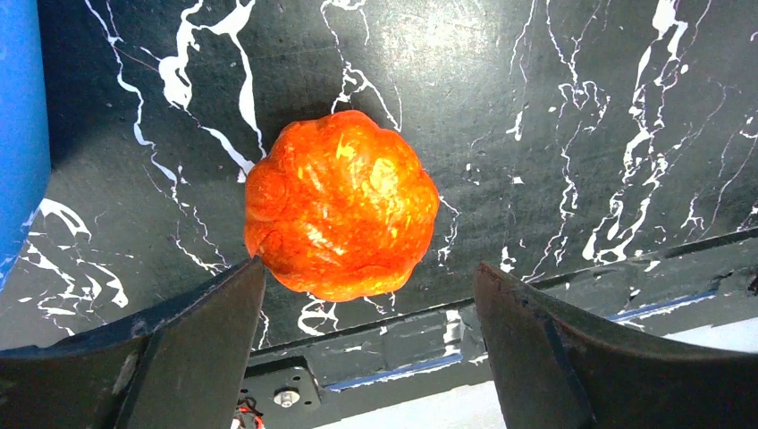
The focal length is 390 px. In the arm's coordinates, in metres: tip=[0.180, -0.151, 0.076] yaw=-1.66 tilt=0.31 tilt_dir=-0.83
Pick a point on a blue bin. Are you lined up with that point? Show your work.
Blue bin: at (20, 42)
Spot straight below the gripper: (367, 266)
Gap right in the image ≈ -0.097 m
Gap up in the image ≈ 0.079 m
Image right, in the arm's axes = (cos(yaw), sin(yaw)) = (cos(-1.66), sin(-1.66)) = (-0.089, -0.996)
Image up, in the arm's axes = (-sin(yaw), cos(yaw)) = (0.996, -0.089)
Move = gap right * image right + gap up * image up = -0.097 * (-0.089, -0.996) + 0.079 * (0.996, -0.089) = (0.087, 0.090) m
New position = tip + move = (0.180, -0.151) + (0.087, 0.090) = (0.267, -0.061) m
Distance to move = sqrt(0.087^2 + 0.090^2) = 0.125 m
Lined up (within 0.02 m)? 0.125 >= 0.02, so no
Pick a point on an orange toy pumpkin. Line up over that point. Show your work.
Orange toy pumpkin: at (343, 197)
Spot straight below the gripper: (367, 266)
Gap right in the image ≈ -0.006 m
Gap up in the image ≈ 0.028 m
Image right, in the arm's axes = (cos(yaw), sin(yaw)) = (cos(-1.66), sin(-1.66)) = (-0.089, -0.996)
Image up, in the arm's axes = (-sin(yaw), cos(yaw)) = (0.996, -0.089)
Move = gap right * image right + gap up * image up = -0.006 * (-0.089, -0.996) + 0.028 * (0.996, -0.089) = (0.028, 0.003) m
New position = tip + move = (0.180, -0.151) + (0.028, 0.003) = (0.208, -0.148) m
Distance to move = sqrt(0.028^2 + 0.003^2) = 0.028 m
Lined up before the move (within 0.02 m)? 0.028 >= 0.02, so no
